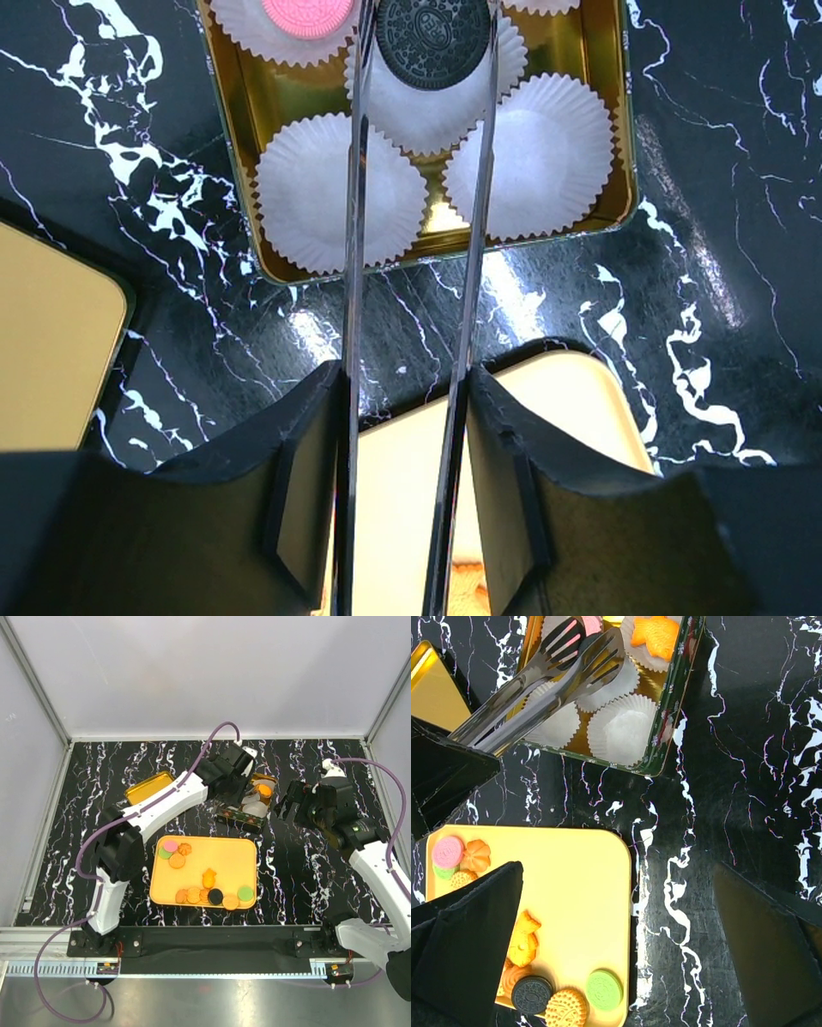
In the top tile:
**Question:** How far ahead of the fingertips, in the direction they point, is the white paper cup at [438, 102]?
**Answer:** 0.14 meters

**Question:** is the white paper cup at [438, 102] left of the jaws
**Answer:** No

